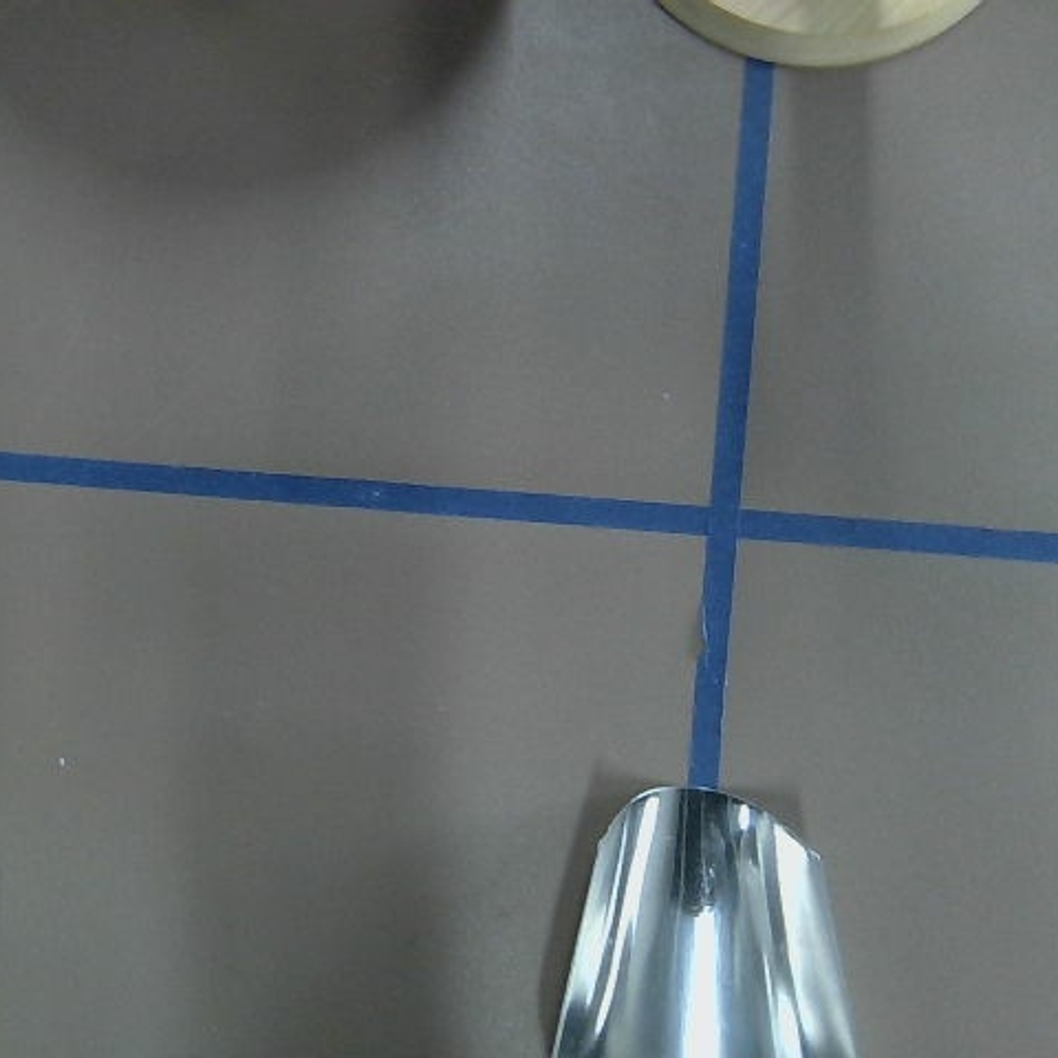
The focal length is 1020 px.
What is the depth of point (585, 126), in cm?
35.1
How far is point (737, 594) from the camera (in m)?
0.34
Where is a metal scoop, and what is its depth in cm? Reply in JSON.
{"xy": [704, 953], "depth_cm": 31.9}
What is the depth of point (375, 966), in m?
0.35
